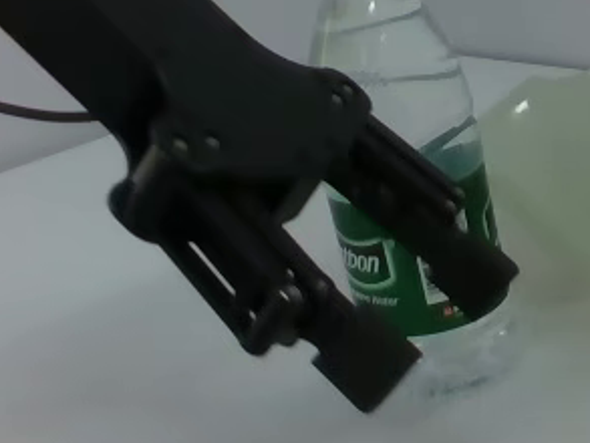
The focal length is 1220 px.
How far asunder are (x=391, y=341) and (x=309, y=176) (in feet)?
0.17

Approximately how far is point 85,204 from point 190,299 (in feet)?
0.71

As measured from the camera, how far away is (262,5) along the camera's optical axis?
3.293 feet

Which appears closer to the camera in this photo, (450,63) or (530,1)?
(450,63)

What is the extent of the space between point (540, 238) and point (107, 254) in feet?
0.88

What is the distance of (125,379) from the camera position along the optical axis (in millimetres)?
531

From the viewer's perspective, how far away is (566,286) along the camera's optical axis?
20.10 inches

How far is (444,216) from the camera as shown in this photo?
1.213ft

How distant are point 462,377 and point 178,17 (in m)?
0.18

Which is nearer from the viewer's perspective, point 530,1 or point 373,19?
point 373,19

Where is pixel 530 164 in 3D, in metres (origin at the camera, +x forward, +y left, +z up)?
(0.573, -0.112, 0.027)

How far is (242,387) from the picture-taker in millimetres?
496

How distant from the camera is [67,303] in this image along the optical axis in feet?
2.07

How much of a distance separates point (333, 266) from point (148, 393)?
0.13 metres

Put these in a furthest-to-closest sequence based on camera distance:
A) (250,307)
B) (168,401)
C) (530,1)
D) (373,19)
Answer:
1. (530,1)
2. (168,401)
3. (373,19)
4. (250,307)

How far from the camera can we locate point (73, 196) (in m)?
0.81

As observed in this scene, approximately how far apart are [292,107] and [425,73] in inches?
3.59

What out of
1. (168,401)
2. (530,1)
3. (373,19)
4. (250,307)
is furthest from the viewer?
(530,1)

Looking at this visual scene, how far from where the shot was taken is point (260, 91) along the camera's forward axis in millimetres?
336

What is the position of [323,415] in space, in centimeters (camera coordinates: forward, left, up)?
(45.7, -1.1, -7.3)

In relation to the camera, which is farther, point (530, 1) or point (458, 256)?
point (530, 1)

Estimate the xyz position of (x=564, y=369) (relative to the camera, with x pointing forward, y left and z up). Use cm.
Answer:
(44.6, -10.0, -5.5)

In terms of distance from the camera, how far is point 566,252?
19.96 inches
